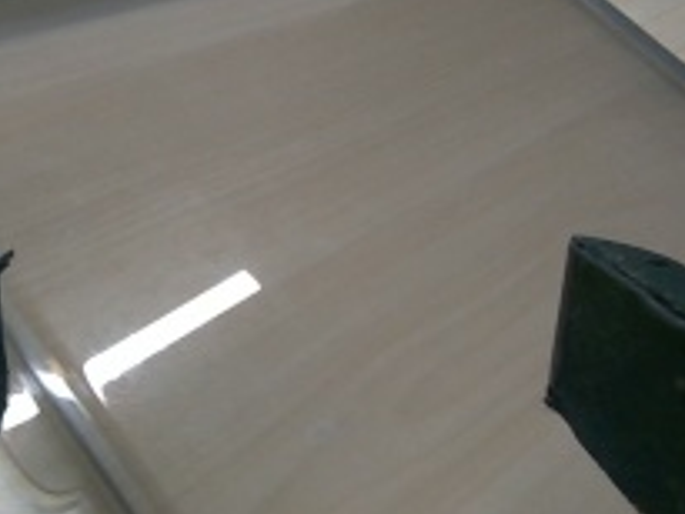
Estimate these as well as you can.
- Give me the depth of the surface at (365, 498).
- 16.6 centimetres
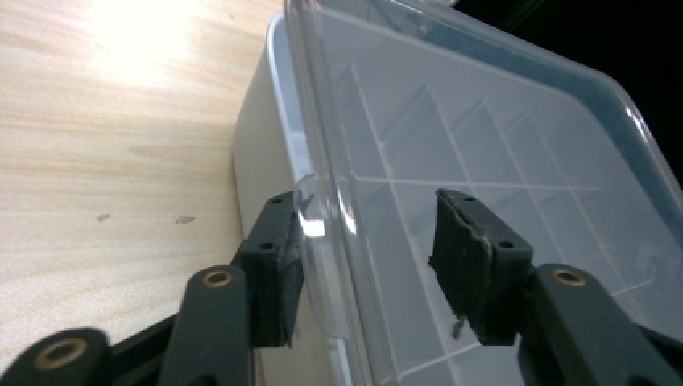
- Give me the depth of the surface at (107, 277).
- 14.3 centimetres
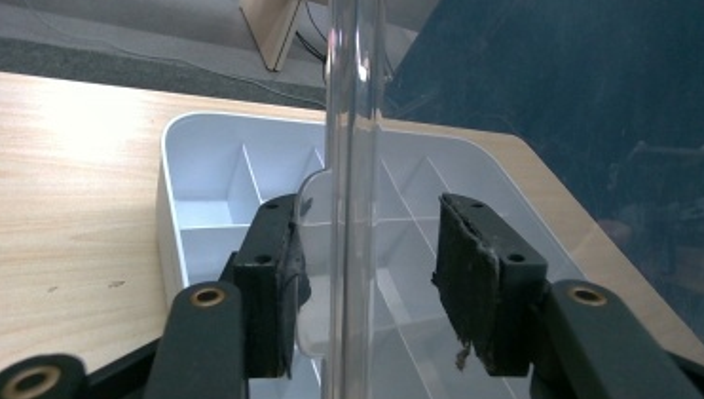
- Give me the depth of the surface at (126, 255).
- 26.8 centimetres
